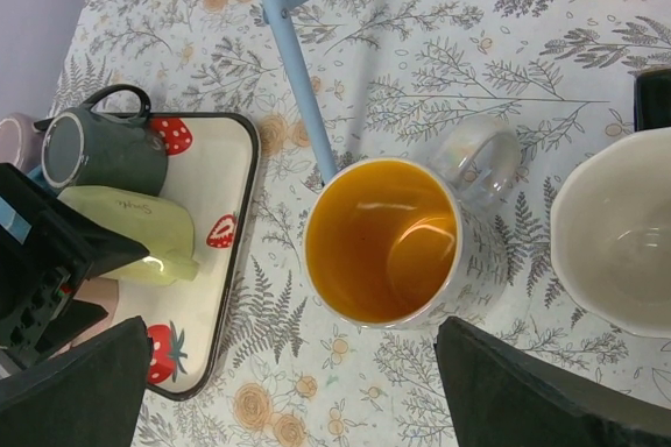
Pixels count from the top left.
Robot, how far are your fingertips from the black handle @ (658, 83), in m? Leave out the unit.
0.189
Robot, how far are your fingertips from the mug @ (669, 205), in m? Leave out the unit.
0.231
